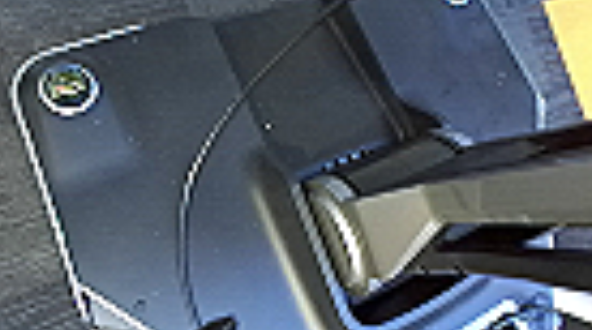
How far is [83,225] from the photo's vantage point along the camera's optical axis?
362 mm

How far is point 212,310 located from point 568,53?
1.084m

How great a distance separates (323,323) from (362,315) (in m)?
0.043

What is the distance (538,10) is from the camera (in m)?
1.056

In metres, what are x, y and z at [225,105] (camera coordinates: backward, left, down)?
(-0.436, 0.081, -0.068)

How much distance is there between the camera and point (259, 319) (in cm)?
38.1

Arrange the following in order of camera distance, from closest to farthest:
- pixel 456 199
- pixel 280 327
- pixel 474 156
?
1. pixel 456 199
2. pixel 474 156
3. pixel 280 327

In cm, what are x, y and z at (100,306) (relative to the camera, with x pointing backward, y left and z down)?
(-35.2, 18.4, 13.3)

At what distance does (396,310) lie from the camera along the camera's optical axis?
0.401 meters

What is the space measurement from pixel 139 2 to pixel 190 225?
504 millimetres

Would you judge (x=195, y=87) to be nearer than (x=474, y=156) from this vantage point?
No

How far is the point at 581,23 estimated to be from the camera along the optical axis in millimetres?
1038

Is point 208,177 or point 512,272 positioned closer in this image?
point 512,272

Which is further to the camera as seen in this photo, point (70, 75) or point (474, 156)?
point (70, 75)

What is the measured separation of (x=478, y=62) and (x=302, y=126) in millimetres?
282

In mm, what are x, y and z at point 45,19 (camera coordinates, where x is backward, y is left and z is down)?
(-634, 422, -246)

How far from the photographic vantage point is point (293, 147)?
1.545 ft

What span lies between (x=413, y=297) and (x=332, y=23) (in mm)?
379

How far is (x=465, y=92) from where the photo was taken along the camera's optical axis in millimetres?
539

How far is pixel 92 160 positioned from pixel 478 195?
346 millimetres

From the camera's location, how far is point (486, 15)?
593 millimetres

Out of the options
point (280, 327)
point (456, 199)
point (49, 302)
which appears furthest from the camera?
point (49, 302)

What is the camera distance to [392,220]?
0.300m
